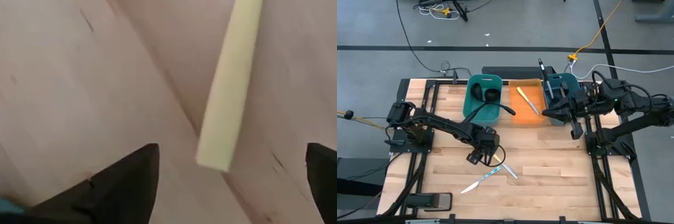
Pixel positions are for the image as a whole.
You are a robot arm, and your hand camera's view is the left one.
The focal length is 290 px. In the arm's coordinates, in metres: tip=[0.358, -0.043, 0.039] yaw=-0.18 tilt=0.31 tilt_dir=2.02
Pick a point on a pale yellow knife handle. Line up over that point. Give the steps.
Pale yellow knife handle: at (232, 62)
Going straight down, the gripper lands at: (242, 135)
Error right in the image ≈ -0.005 m
Error up in the image ≈ 0.039 m
Image right, in the arm's axes = (cos(yaw), sin(yaw)) = (cos(-0.18), sin(-0.18)) = (0.984, -0.179)
Image up, in the arm's axes = (-sin(yaw), cos(yaw)) = (0.179, 0.984)
Move = error right · image right + error up · image up = -0.005 · (0.984, -0.179) + 0.039 · (0.179, 0.984) = (0.002, 0.039) m
Target = tip + move = (0.358, -0.043) + (0.002, 0.039) = (0.360, -0.004) m
Length of the move = √(0.002² + 0.039²) = 0.039 m
Already lined up (within 0.02 m)? 0.039 ≥ 0.02, so no
